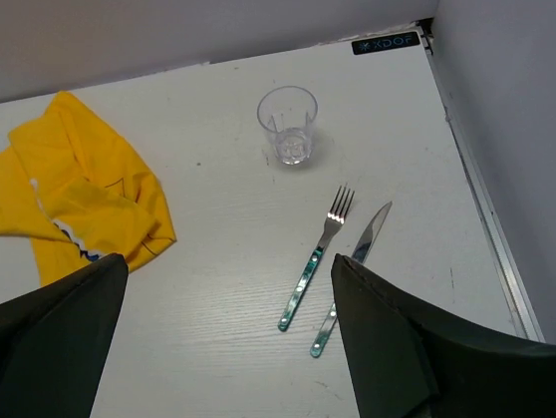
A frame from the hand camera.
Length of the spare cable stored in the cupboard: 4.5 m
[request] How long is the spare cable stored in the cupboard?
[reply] The spare cable is 4.5 m long.
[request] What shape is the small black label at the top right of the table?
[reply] A long, thin rectangle
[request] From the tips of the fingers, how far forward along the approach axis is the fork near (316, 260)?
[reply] ~20.9 cm
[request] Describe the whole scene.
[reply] A crumpled yellow cloth lies on the left of a white surface, with an empty clear glass near the top and a fork and knife with green handles to the right of center. Two dark gripper fingers reach in from the bottom corners, and grey panels border the surface at the back and on the right.
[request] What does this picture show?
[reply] A white tabletop with a yellow cloth, a clear glass, a fork and a knife, seen from above with dark gripper fingers at the bottom edge.
